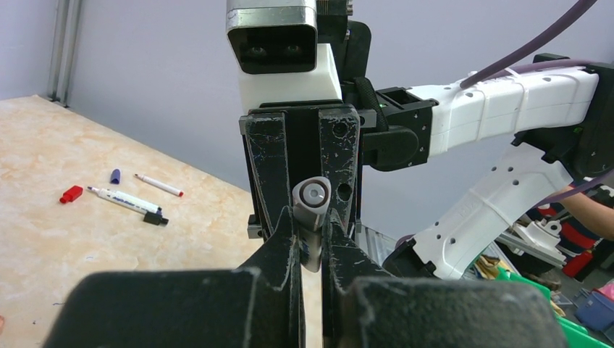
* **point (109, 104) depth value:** 70.9 centimeters.
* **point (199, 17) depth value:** 63.0 centimeters.
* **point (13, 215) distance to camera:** 37.8 centimeters.
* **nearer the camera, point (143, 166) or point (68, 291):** Point (68, 291).
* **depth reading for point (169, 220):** 49.4 centimeters.
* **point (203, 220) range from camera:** 53.2 centimeters.
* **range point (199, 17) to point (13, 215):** 46.6 centimeters.
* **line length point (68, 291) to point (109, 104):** 82.4 centimeters.
